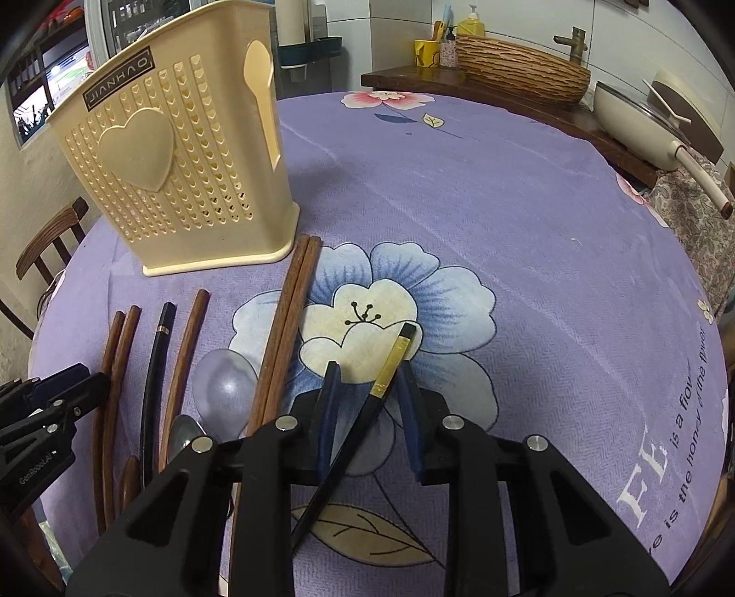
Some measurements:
- Who's farther from the camera here, point <394, 329> or point <236, 125>?
- Point <394, 329>.
- Who's farther from the camera here, point <249, 428> or point <139, 374>?
- Point <139, 374>.
- Who's farther from the camera here, point <214, 330> or point <379, 380>?
- Point <214, 330>.
